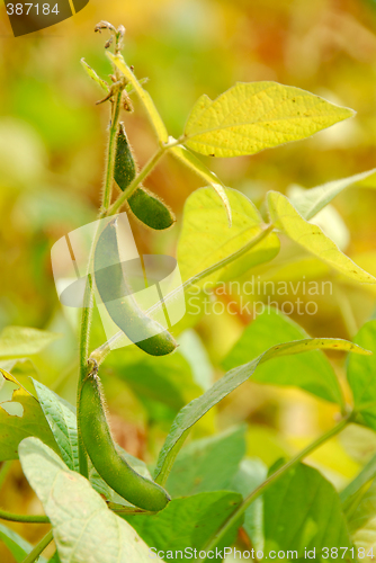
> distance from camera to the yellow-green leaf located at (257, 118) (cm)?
24.0 cm
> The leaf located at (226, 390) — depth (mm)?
235 mm
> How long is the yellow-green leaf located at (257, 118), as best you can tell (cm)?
5.3 cm
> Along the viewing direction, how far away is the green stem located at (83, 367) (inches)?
9.4 in
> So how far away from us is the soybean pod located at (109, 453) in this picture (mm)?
230 mm
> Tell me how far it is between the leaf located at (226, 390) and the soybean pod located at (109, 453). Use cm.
4.0 cm
